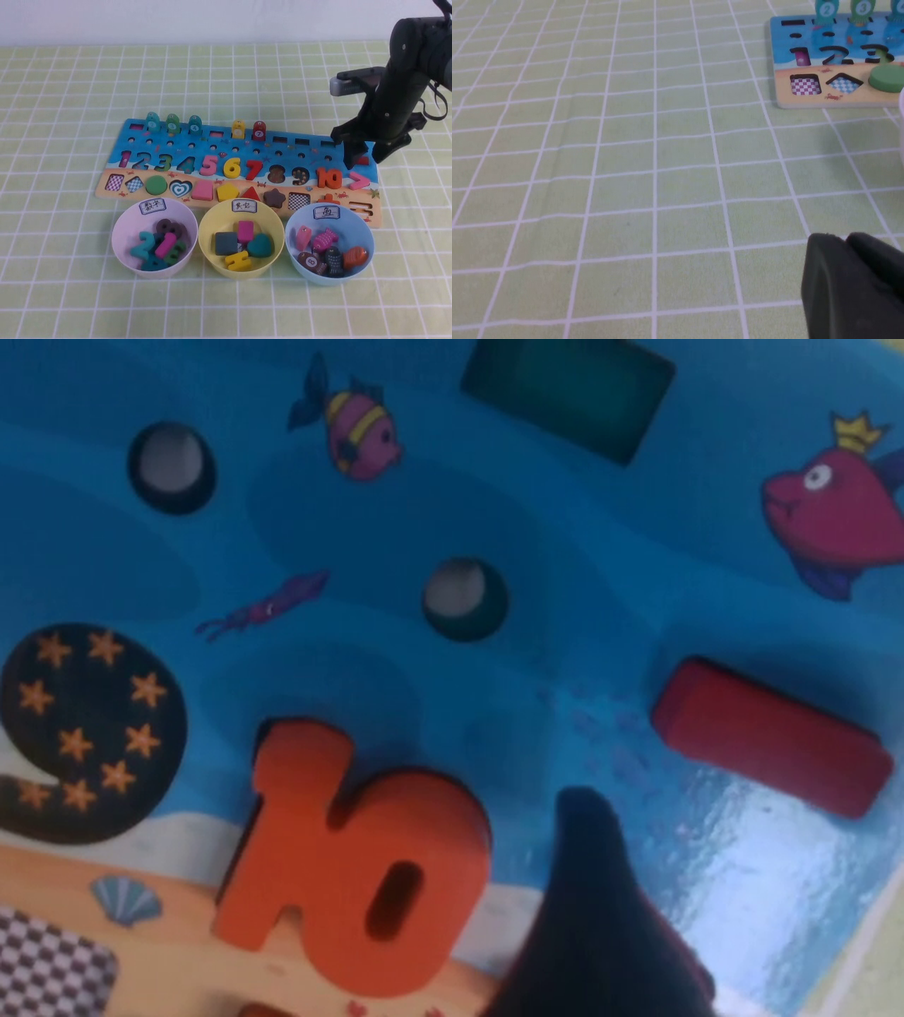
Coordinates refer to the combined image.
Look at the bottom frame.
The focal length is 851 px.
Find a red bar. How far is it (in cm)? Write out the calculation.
Position in the image: (770, 734)
Edges: (661, 694), (882, 788)
Span in the image = sqrt((882 - 661)**2 + (788 - 694)**2) = 240 px
Physical span ~ 3.5 cm
Distance from the camera = focal length * physical span / span in the image = 851 * 3.5 / 240 = 12.4 cm
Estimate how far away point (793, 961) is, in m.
0.151
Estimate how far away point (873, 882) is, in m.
0.145
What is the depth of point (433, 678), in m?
0.137
